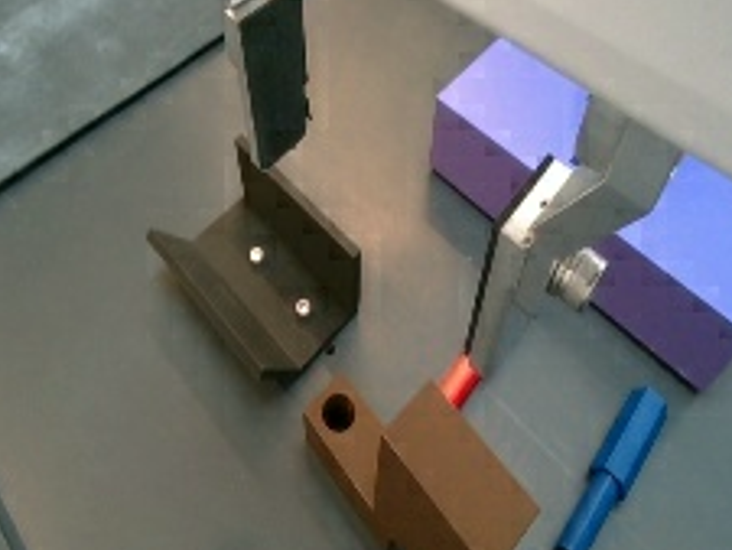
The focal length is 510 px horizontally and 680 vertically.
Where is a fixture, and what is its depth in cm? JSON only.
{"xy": [258, 275], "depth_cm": 36.6}
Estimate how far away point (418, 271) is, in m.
0.37
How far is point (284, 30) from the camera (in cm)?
14.2
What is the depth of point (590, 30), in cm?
6.7
